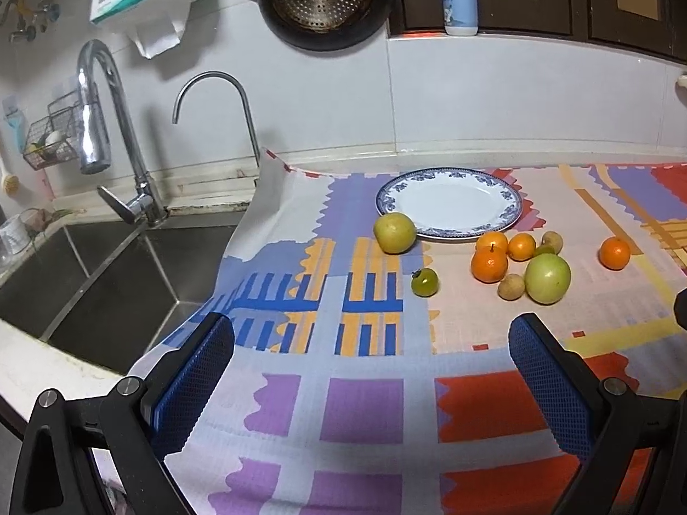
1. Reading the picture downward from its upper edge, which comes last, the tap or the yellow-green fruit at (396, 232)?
the yellow-green fruit
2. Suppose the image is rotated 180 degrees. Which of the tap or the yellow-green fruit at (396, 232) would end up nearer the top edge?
the yellow-green fruit
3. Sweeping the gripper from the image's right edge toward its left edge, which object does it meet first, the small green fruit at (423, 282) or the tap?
the small green fruit
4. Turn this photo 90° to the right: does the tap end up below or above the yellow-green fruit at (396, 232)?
above
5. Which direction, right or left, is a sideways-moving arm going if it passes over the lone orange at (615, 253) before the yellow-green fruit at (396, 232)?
left
